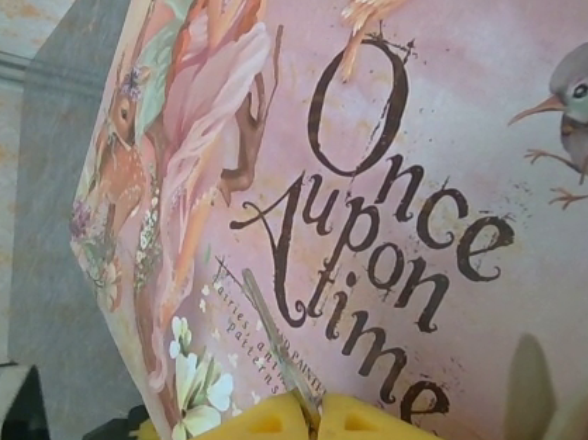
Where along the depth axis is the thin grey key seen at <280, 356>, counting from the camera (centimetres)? The estimated depth of the thin grey key seen at <280, 356> from the camera is 11.9 centimetres.
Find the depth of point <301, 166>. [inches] Point <301, 166> is at a depth of 4.6 inches.
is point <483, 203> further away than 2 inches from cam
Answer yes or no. Yes.
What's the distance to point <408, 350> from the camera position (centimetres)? Relative to the camera, point <408, 350> sits at a depth of 9.1 centimetres.
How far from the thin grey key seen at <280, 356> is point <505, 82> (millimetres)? The actual distance between point <505, 82> and the thin grey key seen at <280, 356> is close to 72 millimetres.
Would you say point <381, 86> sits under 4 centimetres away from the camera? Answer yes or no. No.
